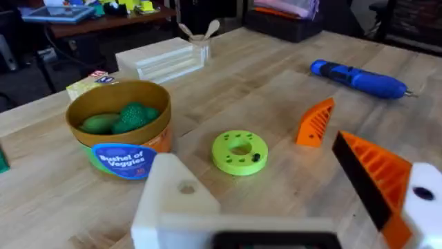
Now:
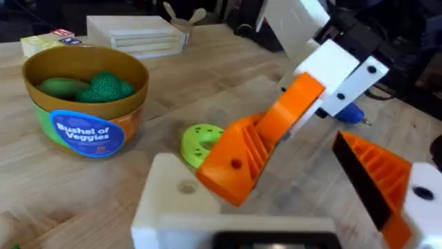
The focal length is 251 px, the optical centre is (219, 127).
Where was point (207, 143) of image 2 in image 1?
[237, 148]
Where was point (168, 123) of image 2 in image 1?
[199, 136]
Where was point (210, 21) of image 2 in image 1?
[232, 26]
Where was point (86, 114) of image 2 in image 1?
[121, 143]
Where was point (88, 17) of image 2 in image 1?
[116, 55]
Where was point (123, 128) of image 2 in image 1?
[156, 149]
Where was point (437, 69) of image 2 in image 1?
out of view
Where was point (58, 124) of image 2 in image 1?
[100, 156]
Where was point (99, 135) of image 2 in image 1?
[135, 159]
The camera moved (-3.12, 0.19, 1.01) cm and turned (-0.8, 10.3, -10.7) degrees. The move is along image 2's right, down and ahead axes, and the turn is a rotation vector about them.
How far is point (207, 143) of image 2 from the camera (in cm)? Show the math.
Match in image 1: (237, 148)
Lens distortion: small
Corrected for the turn = (237, 148) rotated by (0.8, -10.3, 10.7) degrees = (188, 143)
Shift in x = 188 − 207 = -19 px
Pixels from centre = 188 − 219 = -31 px
Depth = (focal length × move right − pixels from centre × move ahead) / shift = (251 × (-3.12) − (-31) × 1.01) / (-19) = (-783.12 − (-31.31)) / (-19) = -751.81 / (-19) = 39.6 cm
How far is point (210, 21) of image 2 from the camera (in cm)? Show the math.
Match in image 1: (232, 26)
Lens distortion: small
Corrected for the turn = (232, 26) rotated by (0.8, -10.3, 10.7) degrees = (206, 22)
Shift in x = 206 − 210 = -4 px, too small to triangulate
Depth ≈ 286.5 cm
